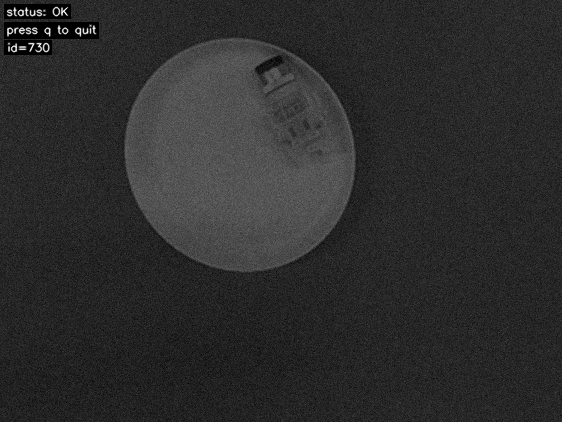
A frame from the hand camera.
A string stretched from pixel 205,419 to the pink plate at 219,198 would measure 20.3 cm.
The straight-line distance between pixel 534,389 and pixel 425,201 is 19.0 cm.
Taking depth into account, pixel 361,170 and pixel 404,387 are 19.3 cm apart.
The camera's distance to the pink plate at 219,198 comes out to 58.3 cm.
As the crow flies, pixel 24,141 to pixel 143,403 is 24.8 cm.
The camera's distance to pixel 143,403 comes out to 63.1 cm.
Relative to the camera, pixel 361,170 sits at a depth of 56.0 cm.
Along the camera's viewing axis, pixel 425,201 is 55.6 cm out.
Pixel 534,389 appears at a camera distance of 56.8 cm.
